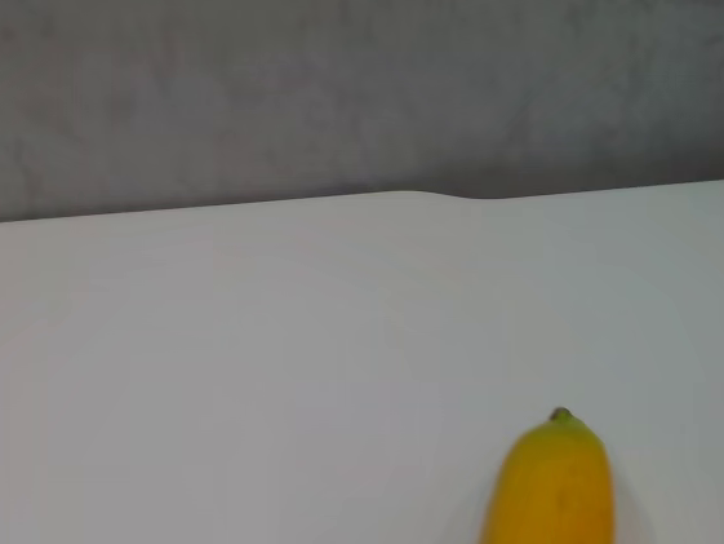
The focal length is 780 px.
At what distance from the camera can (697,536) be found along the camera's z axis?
255mm

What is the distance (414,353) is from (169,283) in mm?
141

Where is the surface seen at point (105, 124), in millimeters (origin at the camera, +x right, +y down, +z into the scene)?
(-147, -85, 457)

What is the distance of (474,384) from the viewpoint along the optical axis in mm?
325

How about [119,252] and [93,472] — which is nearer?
[93,472]

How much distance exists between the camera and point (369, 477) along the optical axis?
286mm

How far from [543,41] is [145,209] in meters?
0.256

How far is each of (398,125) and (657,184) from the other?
0.171 m

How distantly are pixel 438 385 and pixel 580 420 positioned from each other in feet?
0.202

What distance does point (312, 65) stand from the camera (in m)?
0.447

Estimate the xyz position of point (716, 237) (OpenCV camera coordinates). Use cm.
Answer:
(18.3, -1.8, 40.8)

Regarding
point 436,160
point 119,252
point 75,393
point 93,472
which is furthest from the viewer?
point 436,160

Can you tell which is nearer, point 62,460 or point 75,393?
point 62,460

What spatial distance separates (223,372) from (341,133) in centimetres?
18.4

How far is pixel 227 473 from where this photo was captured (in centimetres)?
29.3

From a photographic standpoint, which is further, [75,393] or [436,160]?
[436,160]

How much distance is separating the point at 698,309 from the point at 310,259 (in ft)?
0.628

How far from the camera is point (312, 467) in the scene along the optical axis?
29.3 centimetres

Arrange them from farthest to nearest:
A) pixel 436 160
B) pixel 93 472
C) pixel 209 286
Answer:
pixel 436 160 > pixel 209 286 > pixel 93 472

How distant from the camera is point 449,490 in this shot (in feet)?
0.914

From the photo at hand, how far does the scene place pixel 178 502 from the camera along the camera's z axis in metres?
0.283

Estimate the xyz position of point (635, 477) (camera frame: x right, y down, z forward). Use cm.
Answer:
(9.7, 7.3, 27.8)

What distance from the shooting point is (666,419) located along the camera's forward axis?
0.985 feet
